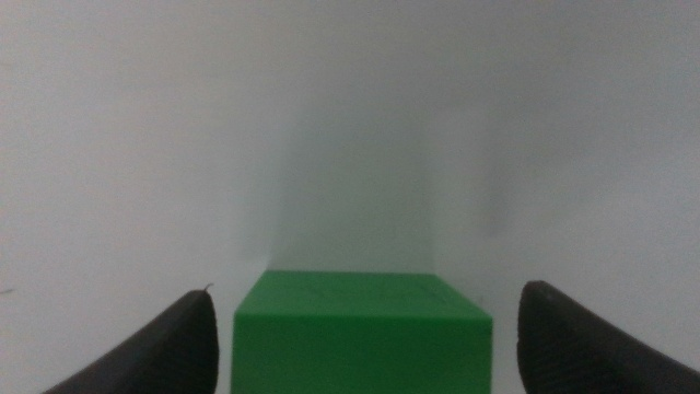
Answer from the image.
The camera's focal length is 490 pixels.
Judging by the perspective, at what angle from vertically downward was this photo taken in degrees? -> about 2 degrees
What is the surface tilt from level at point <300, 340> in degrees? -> about 2 degrees
